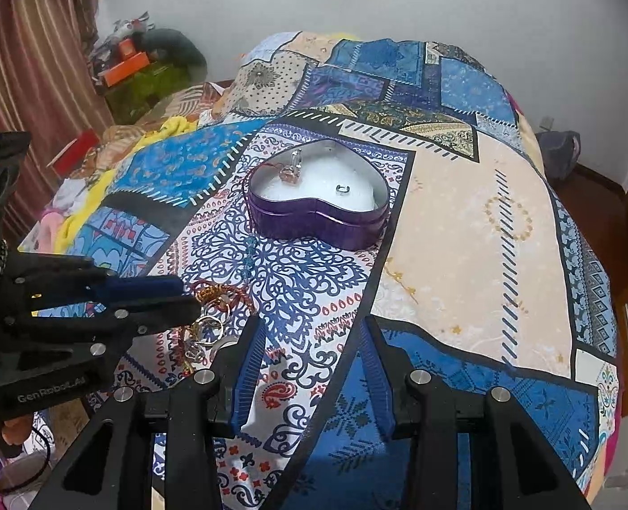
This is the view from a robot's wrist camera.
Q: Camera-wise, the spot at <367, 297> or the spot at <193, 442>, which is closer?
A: spot at <193, 442>
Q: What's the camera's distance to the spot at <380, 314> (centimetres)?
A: 15.1
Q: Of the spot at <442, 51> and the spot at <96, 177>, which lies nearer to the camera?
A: spot at <442, 51>
